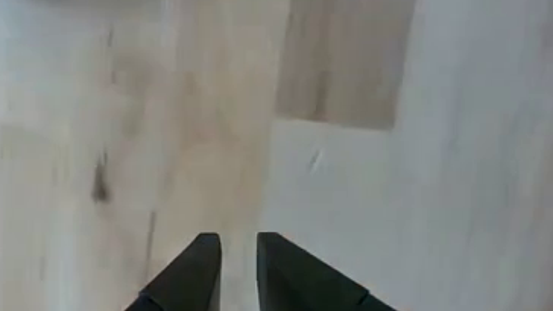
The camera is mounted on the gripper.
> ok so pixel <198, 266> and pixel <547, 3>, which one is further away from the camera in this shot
Pixel <547, 3>
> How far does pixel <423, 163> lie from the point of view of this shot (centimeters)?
About 18.0 cm
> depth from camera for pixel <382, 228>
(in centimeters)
About 18.4 cm
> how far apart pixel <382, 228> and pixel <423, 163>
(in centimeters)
About 2.7 cm
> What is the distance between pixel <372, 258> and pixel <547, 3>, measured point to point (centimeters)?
About 10.0 cm
